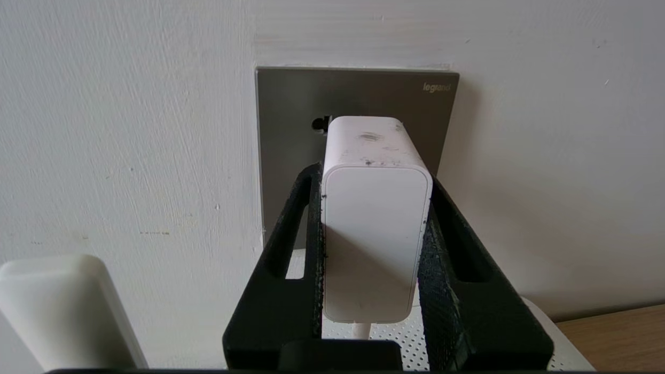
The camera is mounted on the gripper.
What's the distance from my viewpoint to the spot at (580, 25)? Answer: 6.0 inches
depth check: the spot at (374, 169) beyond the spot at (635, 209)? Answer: nope
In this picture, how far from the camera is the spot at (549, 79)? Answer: 6.4 inches
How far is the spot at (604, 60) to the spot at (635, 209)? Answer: 4.7 inches
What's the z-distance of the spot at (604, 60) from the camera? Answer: 6.4 inches
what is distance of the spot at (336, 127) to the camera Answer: 4.9 inches
